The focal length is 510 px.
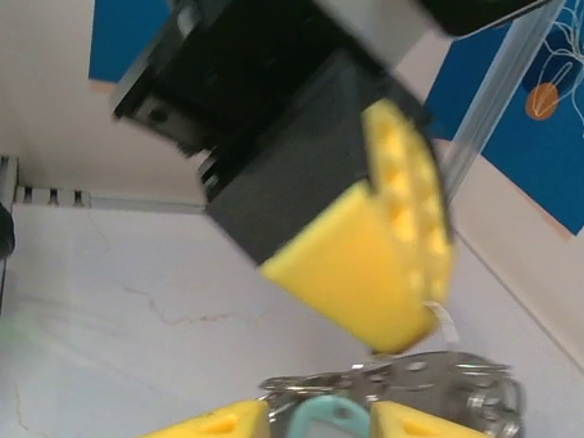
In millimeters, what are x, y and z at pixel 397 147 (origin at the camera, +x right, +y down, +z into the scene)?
(28, -19, 136)

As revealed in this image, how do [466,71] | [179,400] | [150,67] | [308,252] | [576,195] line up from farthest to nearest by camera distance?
[466,71], [576,195], [179,400], [150,67], [308,252]

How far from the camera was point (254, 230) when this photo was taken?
0.437 feet

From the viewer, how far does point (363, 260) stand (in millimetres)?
115

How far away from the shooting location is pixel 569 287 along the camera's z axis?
2.450ft

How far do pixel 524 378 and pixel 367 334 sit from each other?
608 millimetres

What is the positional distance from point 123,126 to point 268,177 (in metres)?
0.63

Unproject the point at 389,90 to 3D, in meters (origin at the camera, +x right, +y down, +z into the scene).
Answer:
(0.029, -0.038, 0.151)

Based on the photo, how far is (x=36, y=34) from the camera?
61.0cm

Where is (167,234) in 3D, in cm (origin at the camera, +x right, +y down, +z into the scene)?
(-16.0, 2.0, 65.6)

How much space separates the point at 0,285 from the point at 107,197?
25.3 centimetres

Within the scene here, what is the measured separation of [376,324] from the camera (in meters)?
0.12

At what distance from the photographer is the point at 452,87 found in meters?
0.86

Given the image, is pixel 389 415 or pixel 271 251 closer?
pixel 389 415

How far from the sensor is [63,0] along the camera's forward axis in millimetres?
598

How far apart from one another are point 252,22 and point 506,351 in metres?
0.65

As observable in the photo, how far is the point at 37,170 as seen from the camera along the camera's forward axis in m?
0.71

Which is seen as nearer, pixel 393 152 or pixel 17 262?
pixel 393 152

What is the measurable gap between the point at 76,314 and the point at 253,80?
0.43 m

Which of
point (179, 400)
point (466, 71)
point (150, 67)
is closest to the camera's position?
point (150, 67)

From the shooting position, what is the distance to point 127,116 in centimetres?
15.2

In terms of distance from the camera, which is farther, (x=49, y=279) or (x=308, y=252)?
(x=49, y=279)

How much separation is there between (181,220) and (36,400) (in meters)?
0.32
